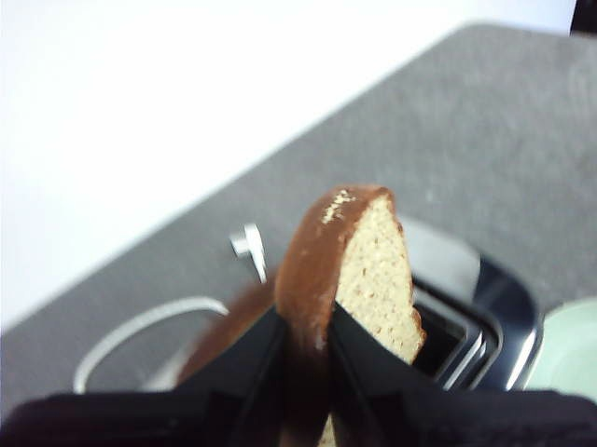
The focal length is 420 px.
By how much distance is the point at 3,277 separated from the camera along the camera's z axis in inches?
20.45

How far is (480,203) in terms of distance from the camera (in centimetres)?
55.3

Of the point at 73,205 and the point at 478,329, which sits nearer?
the point at 478,329

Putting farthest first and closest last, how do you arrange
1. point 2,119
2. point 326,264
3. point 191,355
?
point 2,119 > point 191,355 > point 326,264

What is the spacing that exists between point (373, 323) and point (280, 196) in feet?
1.595

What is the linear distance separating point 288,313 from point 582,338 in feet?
1.306

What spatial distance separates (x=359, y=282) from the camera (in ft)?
0.464

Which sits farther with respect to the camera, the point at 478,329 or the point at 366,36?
the point at 366,36

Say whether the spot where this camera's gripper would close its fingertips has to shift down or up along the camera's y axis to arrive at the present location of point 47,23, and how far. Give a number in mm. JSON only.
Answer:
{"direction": "up", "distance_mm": 238}

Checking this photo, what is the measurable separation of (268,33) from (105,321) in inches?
17.93

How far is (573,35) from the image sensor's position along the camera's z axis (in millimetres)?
831

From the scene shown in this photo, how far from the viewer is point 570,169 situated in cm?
56.8

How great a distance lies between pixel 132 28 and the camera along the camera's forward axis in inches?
19.78

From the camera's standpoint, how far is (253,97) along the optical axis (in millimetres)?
654

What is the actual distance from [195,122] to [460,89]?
46.9 cm

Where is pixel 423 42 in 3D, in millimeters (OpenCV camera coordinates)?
(245, -376, 879)

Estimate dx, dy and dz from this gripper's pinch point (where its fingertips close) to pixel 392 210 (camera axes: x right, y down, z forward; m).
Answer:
(0.032, -0.032, 0.021)

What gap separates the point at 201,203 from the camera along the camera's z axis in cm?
65.0

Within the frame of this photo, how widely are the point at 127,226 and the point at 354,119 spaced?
41.6 centimetres

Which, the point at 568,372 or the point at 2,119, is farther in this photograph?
the point at 2,119

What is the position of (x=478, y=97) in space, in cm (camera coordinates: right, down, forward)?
(29.8, -21.8, 73.2)

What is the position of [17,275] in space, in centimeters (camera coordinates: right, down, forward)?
(-35.9, 6.4, 53.0)

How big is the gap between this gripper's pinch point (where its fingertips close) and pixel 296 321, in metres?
0.028

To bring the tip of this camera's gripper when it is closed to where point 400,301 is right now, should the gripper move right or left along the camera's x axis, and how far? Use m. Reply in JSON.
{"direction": "right", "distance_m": 0.039}

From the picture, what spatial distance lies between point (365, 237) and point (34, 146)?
484 millimetres

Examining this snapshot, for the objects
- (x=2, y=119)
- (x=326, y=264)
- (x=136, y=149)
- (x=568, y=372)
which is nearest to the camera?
(x=326, y=264)

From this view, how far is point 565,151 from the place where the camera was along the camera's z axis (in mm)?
595
